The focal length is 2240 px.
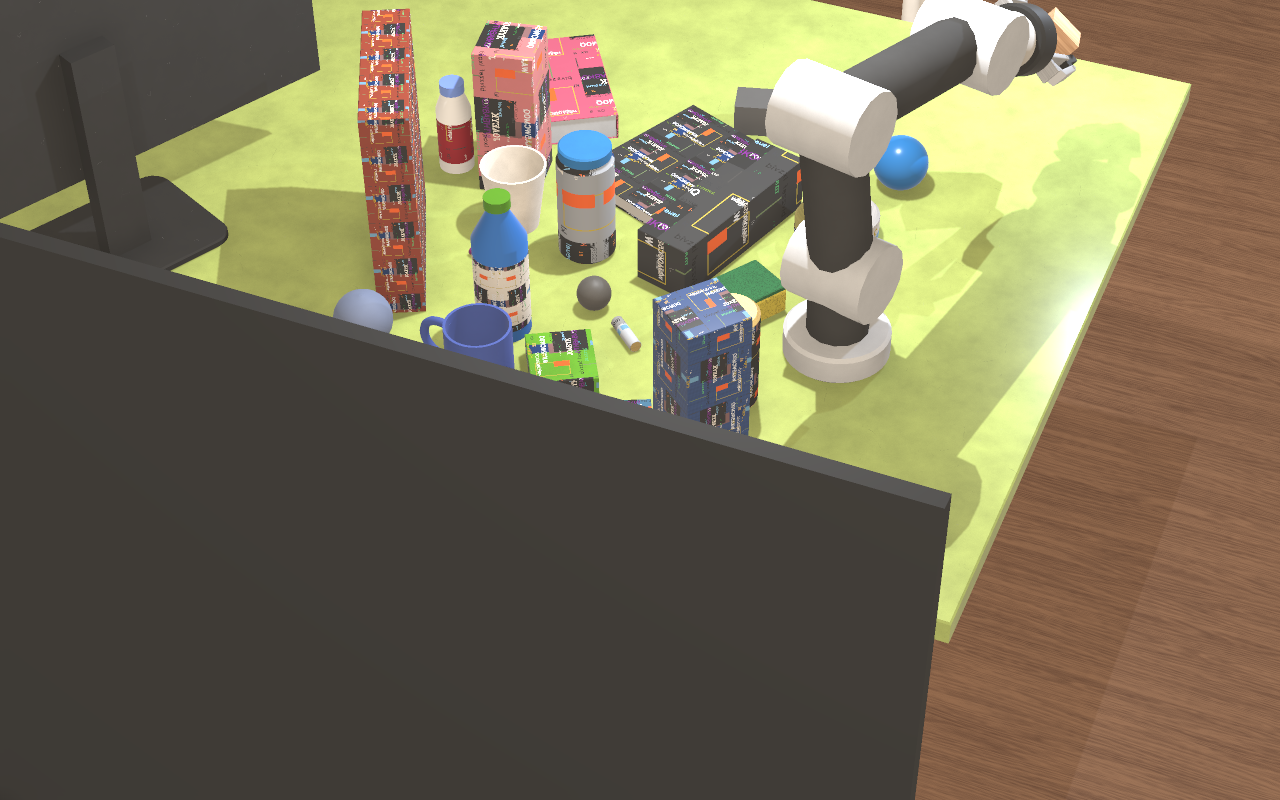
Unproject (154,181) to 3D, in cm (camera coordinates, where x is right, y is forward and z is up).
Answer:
(-59.0, 272.3, 26.6)

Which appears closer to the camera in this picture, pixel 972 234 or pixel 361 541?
pixel 361 541

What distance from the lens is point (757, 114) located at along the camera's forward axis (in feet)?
9.133

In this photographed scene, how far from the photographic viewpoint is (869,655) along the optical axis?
6.782 feet

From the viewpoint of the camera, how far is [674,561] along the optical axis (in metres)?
2.096

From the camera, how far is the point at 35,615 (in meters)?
2.616

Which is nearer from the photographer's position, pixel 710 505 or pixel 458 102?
pixel 710 505

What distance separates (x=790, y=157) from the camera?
8.693ft

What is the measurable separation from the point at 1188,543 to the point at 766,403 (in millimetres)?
1100

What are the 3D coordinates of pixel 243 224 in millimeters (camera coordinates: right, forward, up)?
(-473, 2675, 210)

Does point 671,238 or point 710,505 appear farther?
point 671,238

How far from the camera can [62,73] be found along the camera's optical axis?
8.075 ft

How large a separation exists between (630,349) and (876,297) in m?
0.284

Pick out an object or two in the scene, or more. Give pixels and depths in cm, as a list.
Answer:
- box (563,357): 244.7 cm

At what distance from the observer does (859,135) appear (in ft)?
7.224

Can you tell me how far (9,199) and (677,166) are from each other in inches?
30.90

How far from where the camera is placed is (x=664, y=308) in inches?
86.96

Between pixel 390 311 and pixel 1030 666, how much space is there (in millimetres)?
1130
